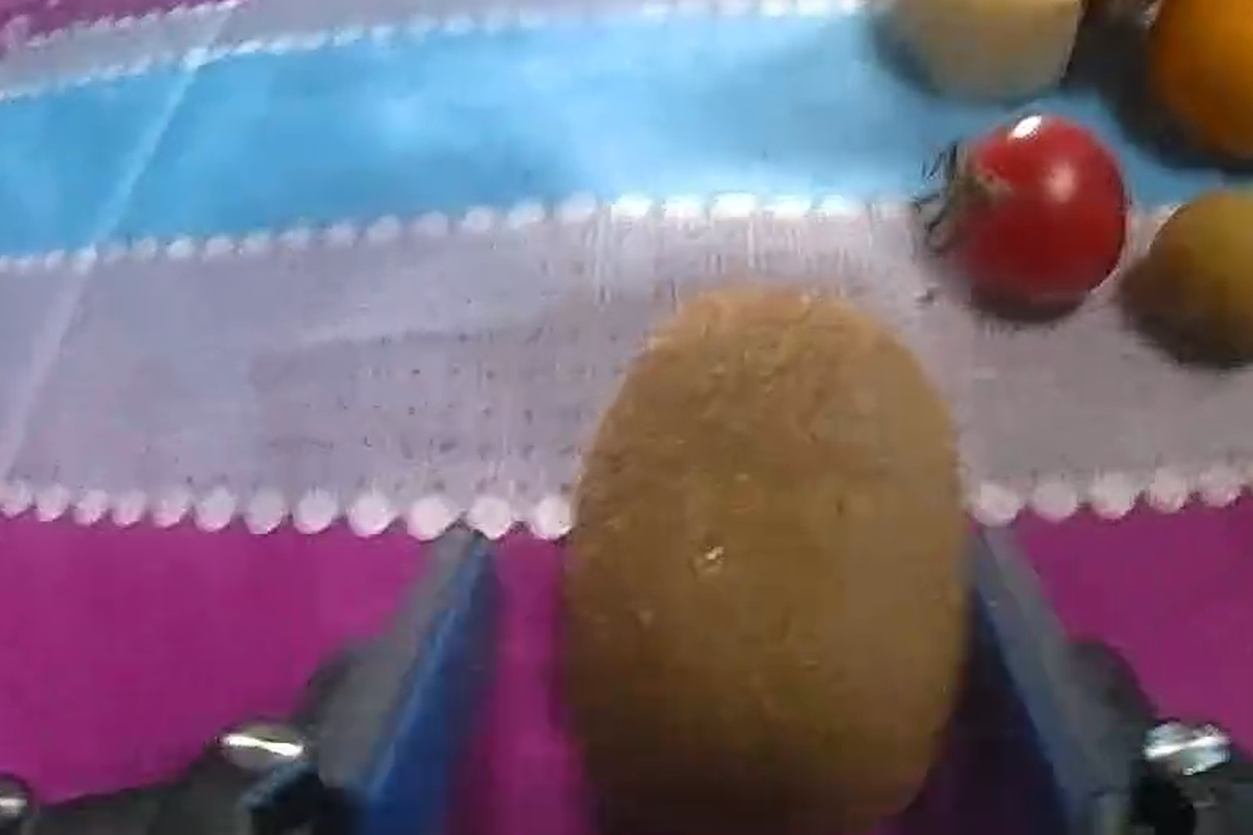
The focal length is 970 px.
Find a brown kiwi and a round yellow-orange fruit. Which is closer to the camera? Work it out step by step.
Brown kiwi: pixel (772, 536), depth: about 9.2 cm
Round yellow-orange fruit: pixel (1247, 35), depth: about 14.9 cm
Compare the depths: 9.2 < 14.9
Answer: brown kiwi
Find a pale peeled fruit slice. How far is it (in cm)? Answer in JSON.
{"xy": [992, 0], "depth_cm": 16.5}
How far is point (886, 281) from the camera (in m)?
0.155
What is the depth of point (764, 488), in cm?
9.5
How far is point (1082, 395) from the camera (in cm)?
14.0
